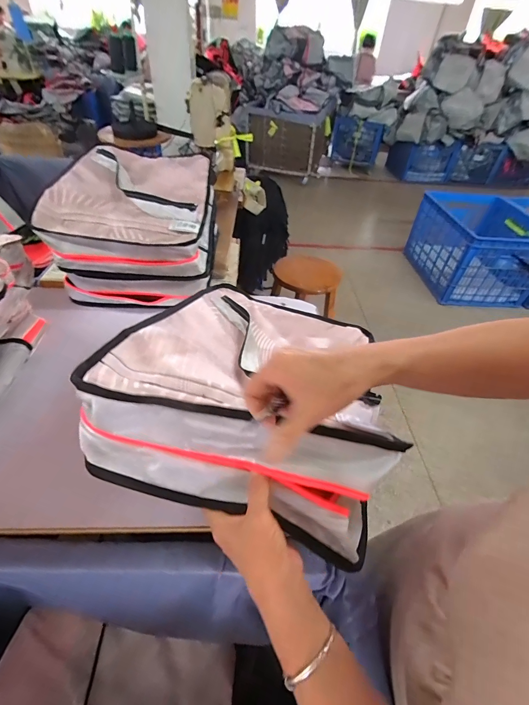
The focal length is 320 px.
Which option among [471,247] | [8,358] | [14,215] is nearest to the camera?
[8,358]

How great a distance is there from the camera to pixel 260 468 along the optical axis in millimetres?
327

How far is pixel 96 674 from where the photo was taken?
67.4 cm

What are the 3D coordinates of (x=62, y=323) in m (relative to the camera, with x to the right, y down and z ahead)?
(-0.473, -0.068, 0.753)

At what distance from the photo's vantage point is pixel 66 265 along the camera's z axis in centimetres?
72.2

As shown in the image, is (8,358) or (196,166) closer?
(8,358)

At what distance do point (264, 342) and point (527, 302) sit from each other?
91.43 inches

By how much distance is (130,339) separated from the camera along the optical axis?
16.51 inches

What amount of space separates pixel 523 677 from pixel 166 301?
31.41 inches

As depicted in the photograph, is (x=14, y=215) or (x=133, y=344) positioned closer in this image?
(x=133, y=344)

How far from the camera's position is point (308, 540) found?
0.33 metres

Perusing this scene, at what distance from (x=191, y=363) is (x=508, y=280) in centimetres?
239.5

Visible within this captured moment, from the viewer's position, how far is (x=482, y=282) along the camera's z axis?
82.12 inches

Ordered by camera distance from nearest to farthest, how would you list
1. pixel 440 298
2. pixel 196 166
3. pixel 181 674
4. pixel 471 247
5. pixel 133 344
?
pixel 133 344 → pixel 181 674 → pixel 196 166 → pixel 471 247 → pixel 440 298

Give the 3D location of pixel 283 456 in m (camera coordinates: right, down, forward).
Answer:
(0.019, 0.103, 0.320)

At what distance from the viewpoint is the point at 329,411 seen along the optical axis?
28.2 cm

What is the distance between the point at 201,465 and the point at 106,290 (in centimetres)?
61.0

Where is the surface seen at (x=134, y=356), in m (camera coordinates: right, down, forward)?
(-0.161, 0.005, 0.400)

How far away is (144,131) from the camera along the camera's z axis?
1.34 meters

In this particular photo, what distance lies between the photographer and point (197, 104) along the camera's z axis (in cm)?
100.9

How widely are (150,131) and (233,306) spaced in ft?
3.71

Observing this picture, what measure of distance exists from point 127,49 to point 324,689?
1.75 m
